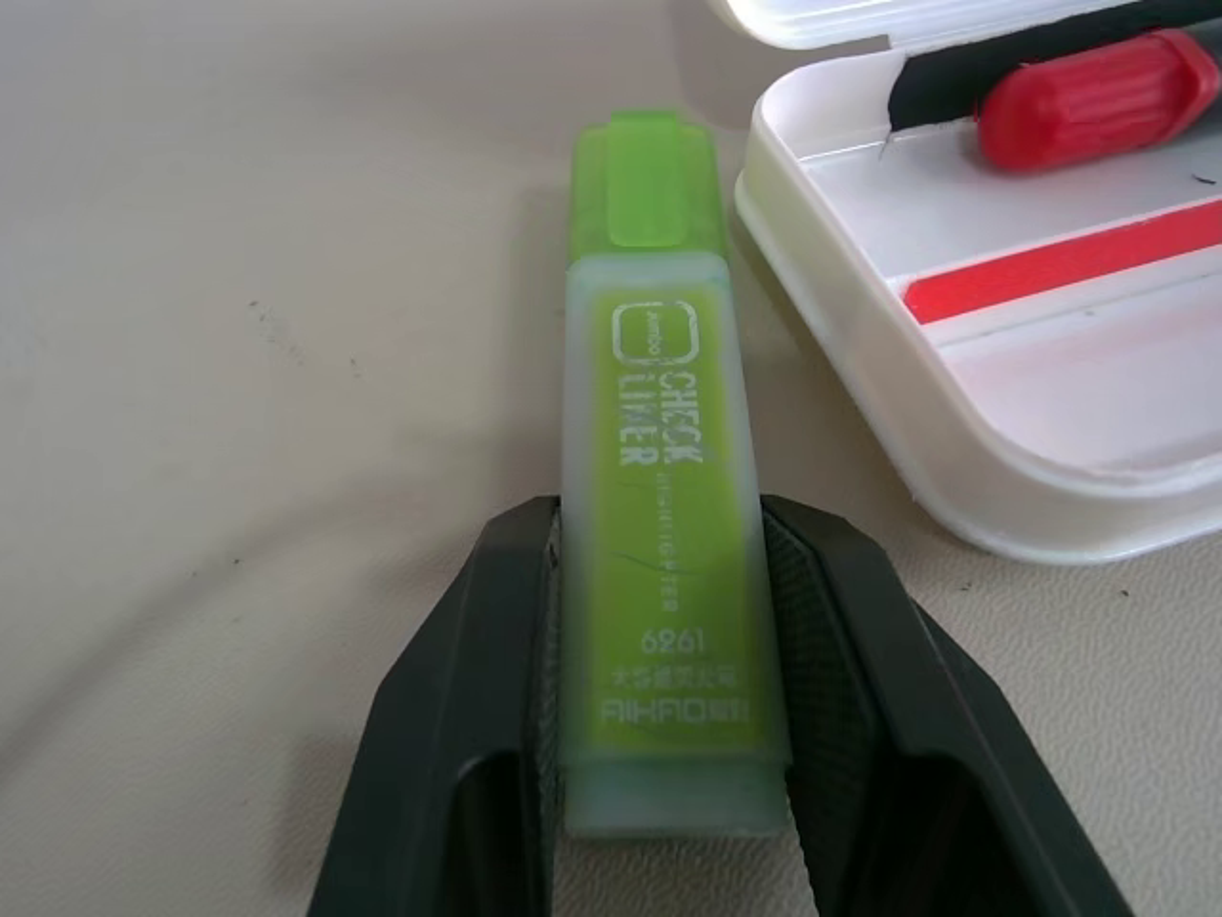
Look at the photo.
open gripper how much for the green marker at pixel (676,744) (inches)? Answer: 0.9 inches.
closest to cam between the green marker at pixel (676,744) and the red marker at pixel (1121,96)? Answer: The green marker.
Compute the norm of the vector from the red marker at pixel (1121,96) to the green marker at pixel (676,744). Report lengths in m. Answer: 0.131 meters.
